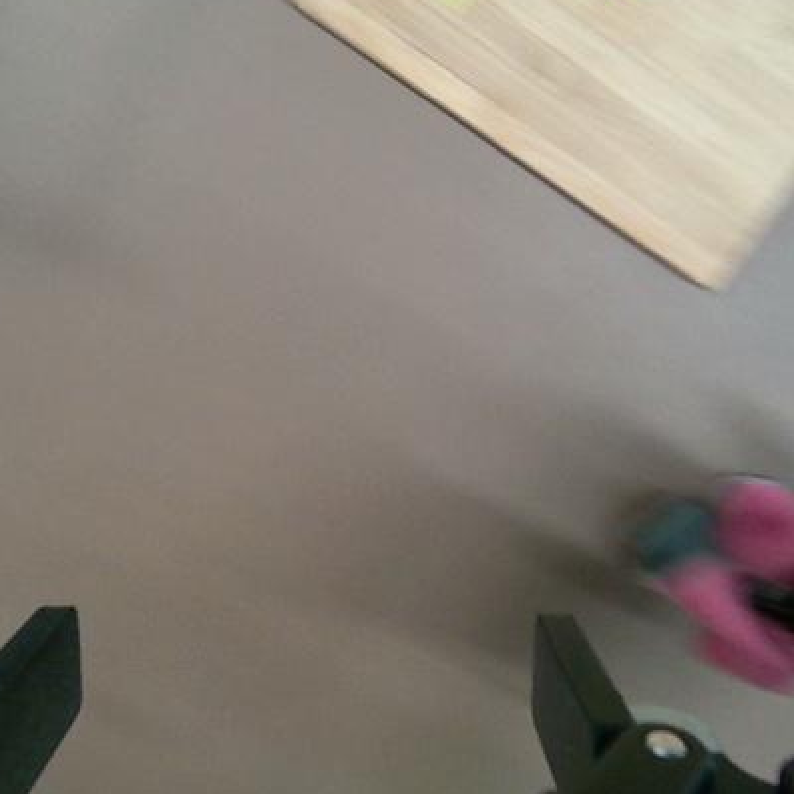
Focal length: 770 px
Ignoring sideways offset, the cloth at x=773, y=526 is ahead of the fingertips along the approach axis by 320 mm.
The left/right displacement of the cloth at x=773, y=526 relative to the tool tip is 275 mm to the right.
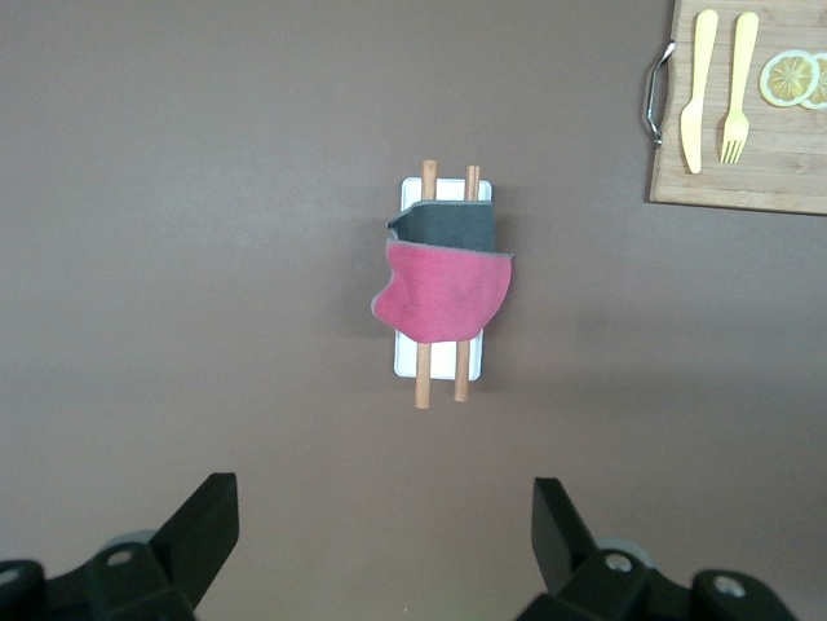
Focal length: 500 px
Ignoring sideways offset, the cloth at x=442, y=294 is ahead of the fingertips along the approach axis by 329 mm.
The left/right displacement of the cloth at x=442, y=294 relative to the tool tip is 34 mm to the right.
